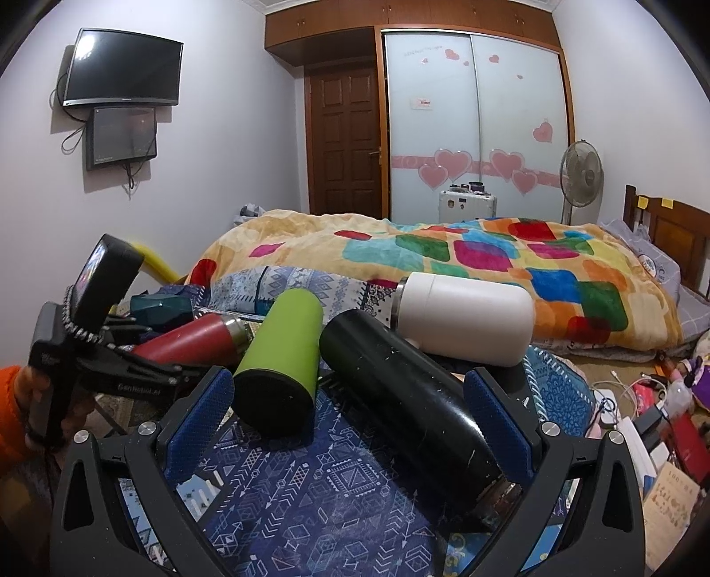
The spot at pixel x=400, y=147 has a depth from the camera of 1.840 m.
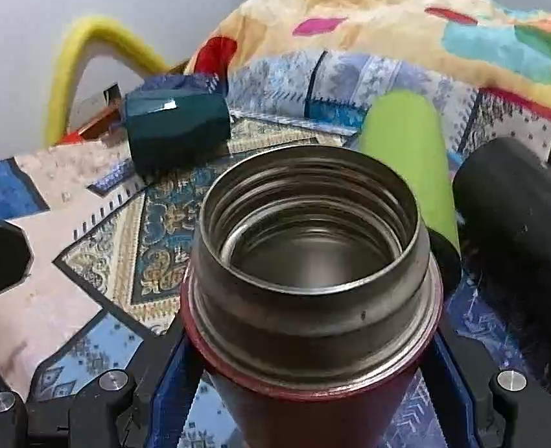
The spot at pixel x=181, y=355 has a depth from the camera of 0.091 m.
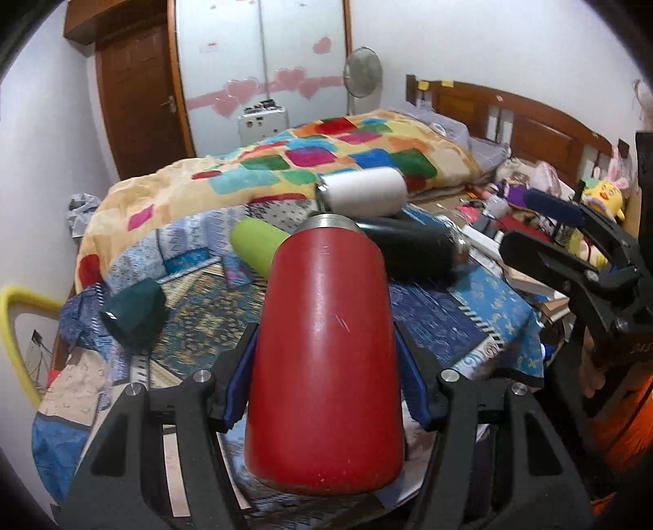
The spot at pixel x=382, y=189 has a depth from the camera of 0.367 m.
